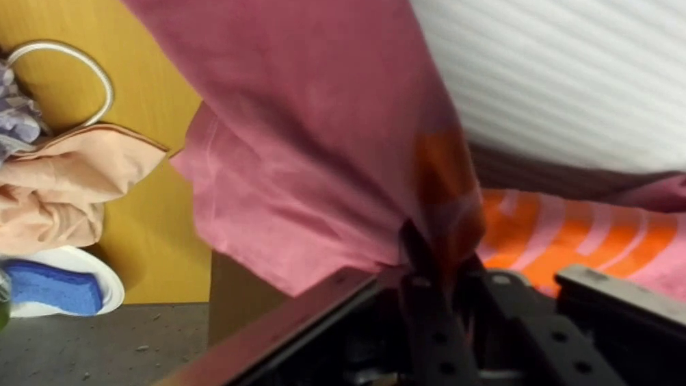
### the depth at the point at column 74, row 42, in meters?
Roughly 0.442 meters.

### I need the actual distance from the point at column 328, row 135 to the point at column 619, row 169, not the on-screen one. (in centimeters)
Around 13.7 centimeters.

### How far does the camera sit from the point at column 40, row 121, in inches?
It's roughly 19.1 inches from the lens.

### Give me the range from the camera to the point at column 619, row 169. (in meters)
I'd say 0.216 meters.

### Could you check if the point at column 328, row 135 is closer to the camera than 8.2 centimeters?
nope

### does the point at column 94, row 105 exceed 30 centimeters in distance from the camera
yep

